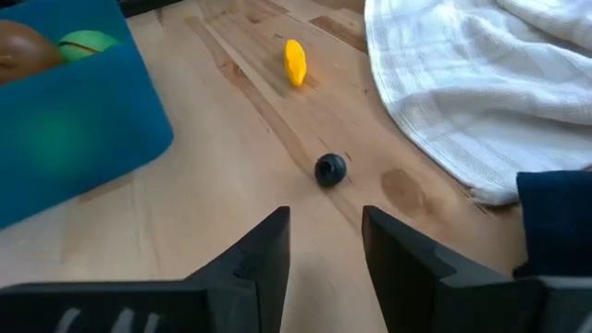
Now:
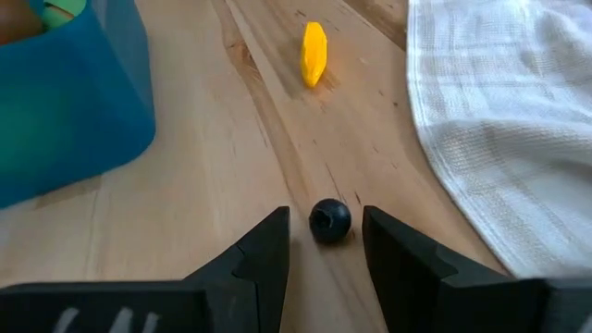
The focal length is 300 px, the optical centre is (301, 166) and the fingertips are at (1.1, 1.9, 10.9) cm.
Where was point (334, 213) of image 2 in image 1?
[333, 162]
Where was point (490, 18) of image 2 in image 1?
[428, 24]
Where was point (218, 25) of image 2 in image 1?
[208, 52]
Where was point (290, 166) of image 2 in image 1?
[292, 144]
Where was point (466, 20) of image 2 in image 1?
[410, 28]
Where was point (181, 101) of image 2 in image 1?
[189, 111]
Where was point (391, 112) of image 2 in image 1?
[363, 97]
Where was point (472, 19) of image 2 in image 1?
[414, 27]
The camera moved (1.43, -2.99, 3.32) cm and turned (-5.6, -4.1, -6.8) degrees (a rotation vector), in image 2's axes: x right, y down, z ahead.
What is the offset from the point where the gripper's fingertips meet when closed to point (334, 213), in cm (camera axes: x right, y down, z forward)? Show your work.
Same point in image 1: (333, 162)
Lens distortion: small
Corrected for the turn = (333, 162) rotated by (5.6, 4.1, 6.8) degrees = (357, 138)
Parallax in y = 138 - 213 = -75 px
Pixels from centre = 138 - 166 = -28 px
Depth = (focal length * move down - pixels from centre * move ahead) / parallax = (300 * (-2.99) - (-28) * 3.32) / (-75) = (-897 - (-92.96)) / (-75) = -804.04 / (-75) = 10.7 cm
Right of the camera = (x - centre x) * depth / focal length = (334 - 301) * 10.7 / 300 = 1.2 cm
Down from the camera = (y - centre y) * depth / focal length = (213 - 166) * 10.7 / 300 = 1.7 cm
Offset = (right, down, depth) - fingertips = (1.2, 1.7, 10.7) - (1.1, 1.9, 10.9) = (0.1, -0.2, -0.2) cm
Between the fingers? yes
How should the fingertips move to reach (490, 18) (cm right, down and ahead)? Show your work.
Same point in image 1: (428, 24)
Lens distortion: small, but the parallax is too slight for a reliable depth
Depth by eye: about 18.4 cm
Right of the camera: about 11.8 cm
Down from the camera: about -9.2 cm
Offset = (right, down, depth) - fingertips = (11.8, -9.2, 18.4) - (1.1, 1.9, 10.9) = (10.7, -11.1, 7.5) cm
Between the fingers? no
